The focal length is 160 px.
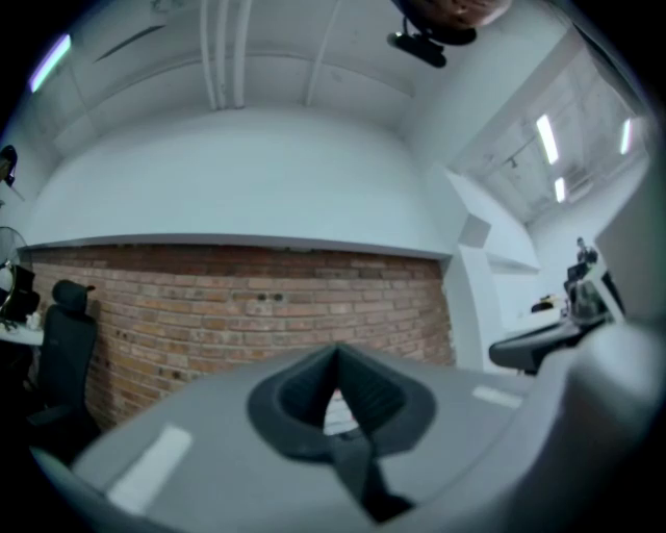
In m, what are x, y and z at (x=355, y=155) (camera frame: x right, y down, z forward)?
(0.158, -0.812, 0.990)

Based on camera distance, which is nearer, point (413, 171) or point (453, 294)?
point (453, 294)

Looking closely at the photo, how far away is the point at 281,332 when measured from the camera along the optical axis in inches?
23.88

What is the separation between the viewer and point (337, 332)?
2.202ft

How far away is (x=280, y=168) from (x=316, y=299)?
0.72 m

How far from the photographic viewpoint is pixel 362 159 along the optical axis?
0.99m

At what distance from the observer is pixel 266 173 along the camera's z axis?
71.1 cm

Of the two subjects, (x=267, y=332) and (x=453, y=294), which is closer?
(x=267, y=332)

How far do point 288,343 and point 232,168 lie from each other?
36.17 inches

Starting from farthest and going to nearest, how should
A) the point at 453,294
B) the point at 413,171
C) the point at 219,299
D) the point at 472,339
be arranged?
the point at 413,171 → the point at 453,294 → the point at 472,339 → the point at 219,299

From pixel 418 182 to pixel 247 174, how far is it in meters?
1.27

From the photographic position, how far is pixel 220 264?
24.56 inches

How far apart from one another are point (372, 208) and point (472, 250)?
834 millimetres

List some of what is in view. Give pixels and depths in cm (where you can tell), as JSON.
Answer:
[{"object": "brick wall", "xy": [240, 312], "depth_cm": 58.7}, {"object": "black chair", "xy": [62, 353]}]

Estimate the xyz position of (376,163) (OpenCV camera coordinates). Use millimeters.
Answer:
(318, -774, 1025)

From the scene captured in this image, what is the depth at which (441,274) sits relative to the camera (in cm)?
99.1

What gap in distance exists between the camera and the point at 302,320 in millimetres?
649

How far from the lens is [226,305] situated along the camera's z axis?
57.8cm
